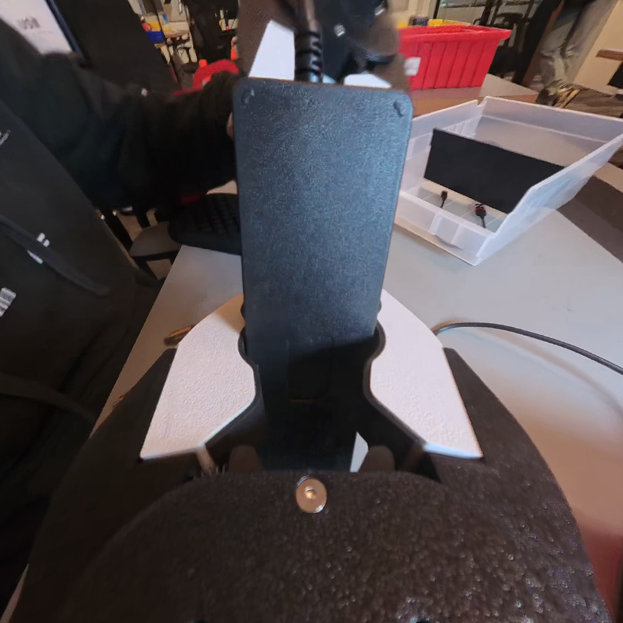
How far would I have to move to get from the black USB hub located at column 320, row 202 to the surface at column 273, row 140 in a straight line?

Approx. 1.9 centimeters

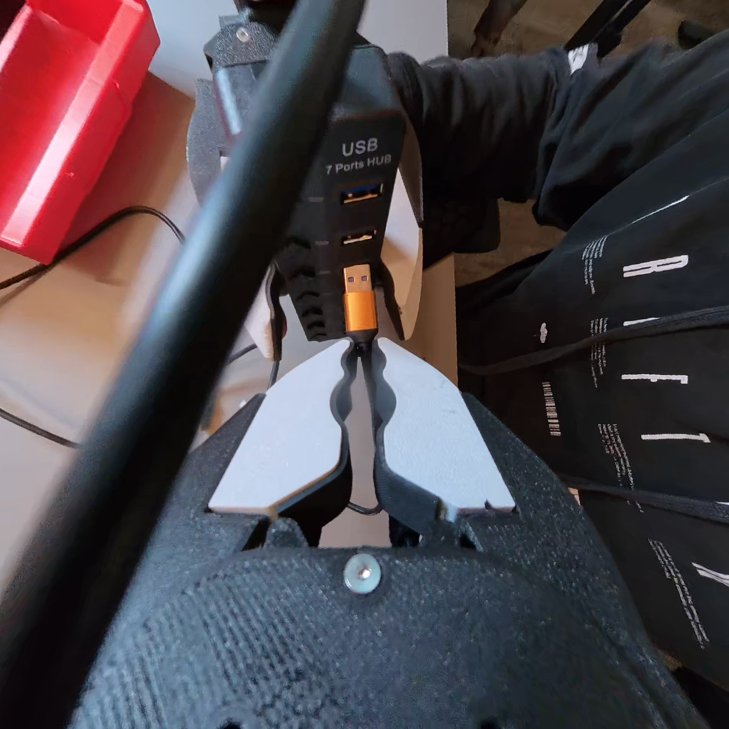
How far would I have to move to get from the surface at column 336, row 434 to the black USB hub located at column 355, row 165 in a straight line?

Approx. 7.7 centimeters

